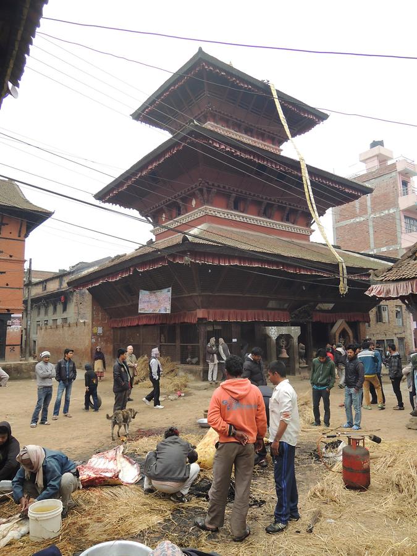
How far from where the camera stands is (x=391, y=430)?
8445mm

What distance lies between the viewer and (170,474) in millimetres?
4922

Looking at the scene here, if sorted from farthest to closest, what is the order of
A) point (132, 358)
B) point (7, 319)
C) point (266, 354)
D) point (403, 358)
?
1. point (403, 358)
2. point (7, 319)
3. point (266, 354)
4. point (132, 358)

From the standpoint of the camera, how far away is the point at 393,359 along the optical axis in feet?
36.5

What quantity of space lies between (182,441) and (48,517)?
184 cm

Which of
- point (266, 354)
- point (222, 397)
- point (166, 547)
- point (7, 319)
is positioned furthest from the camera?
point (7, 319)

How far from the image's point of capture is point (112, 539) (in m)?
4.05

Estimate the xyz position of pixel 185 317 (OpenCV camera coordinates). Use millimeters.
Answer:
(-1053, 1788, 17125)

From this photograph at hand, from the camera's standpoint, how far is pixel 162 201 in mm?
20453

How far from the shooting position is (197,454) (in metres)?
6.13

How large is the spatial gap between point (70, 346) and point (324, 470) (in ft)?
73.2

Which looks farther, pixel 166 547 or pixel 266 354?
pixel 266 354

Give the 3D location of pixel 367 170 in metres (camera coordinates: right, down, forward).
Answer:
(18.25, -12.39, 43.88)

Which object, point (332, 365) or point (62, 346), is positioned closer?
point (332, 365)

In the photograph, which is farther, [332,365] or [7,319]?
[7,319]

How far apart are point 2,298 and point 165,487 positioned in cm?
2193

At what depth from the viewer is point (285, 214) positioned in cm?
2117

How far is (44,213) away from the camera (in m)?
24.8

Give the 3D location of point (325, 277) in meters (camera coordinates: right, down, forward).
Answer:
(5.90, -0.02, 19.30)

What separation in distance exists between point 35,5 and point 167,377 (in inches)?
578

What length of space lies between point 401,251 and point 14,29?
40866 millimetres

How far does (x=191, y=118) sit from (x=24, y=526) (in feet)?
63.5

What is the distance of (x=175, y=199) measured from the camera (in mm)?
19281
